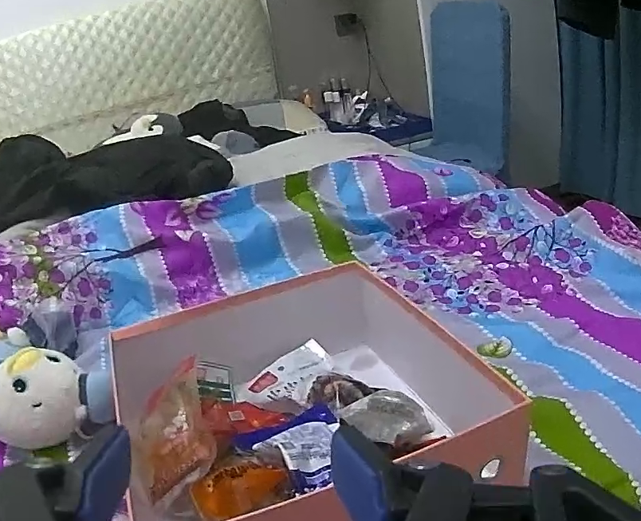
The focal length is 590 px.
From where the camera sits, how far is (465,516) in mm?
78

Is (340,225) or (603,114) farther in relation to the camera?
(603,114)

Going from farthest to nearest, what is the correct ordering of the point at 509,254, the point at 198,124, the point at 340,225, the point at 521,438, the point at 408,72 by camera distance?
the point at 408,72
the point at 198,124
the point at 340,225
the point at 509,254
the point at 521,438

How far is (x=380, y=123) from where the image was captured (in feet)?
7.156

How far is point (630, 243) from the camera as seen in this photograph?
841 mm

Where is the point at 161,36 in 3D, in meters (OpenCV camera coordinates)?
(-0.561, -0.835, 2.020)

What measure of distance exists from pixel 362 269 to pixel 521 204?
44.4 cm

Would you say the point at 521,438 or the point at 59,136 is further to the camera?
the point at 59,136

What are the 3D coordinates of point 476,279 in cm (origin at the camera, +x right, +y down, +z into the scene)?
(22.8, 2.6, 84.5)

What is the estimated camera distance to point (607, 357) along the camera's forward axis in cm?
64.0

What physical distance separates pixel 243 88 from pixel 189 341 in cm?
171.3

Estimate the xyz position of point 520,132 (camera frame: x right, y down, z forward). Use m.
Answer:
(0.840, -0.531, 2.337)

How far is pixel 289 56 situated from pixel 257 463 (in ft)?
6.621

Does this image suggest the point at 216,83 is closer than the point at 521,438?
No

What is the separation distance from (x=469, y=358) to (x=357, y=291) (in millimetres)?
240

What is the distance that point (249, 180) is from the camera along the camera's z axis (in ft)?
3.963

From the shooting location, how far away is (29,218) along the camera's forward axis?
103.9cm

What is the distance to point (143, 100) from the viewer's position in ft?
6.731

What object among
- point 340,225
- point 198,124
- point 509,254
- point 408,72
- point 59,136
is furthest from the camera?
point 408,72

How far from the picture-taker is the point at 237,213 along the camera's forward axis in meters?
1.001

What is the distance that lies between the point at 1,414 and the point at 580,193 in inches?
98.25

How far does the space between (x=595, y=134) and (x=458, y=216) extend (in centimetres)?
169.7

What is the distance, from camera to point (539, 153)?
95.61 inches
